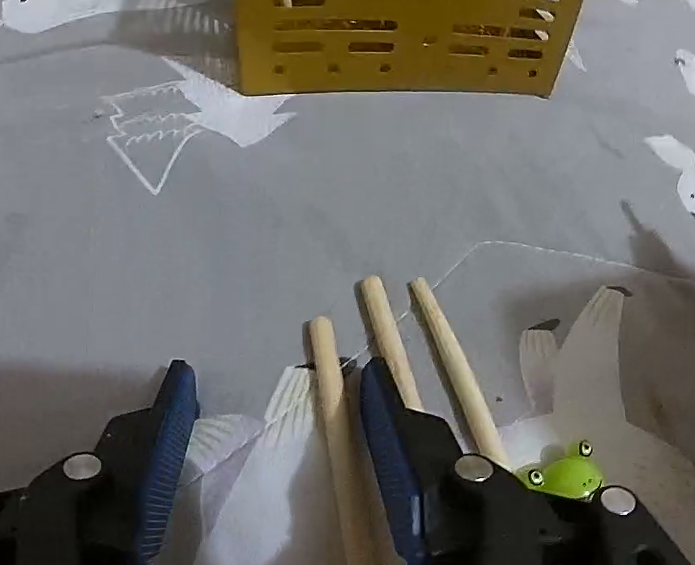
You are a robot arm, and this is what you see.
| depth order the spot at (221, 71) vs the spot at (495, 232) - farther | spot at (221, 71) |
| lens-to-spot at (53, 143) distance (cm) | 16.2 |
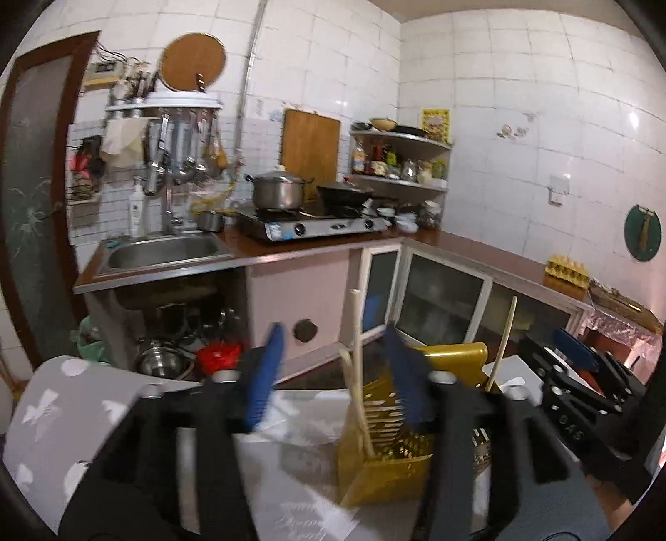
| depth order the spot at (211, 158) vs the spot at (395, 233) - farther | spot at (395, 233) |
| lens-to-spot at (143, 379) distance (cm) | 27.8 |
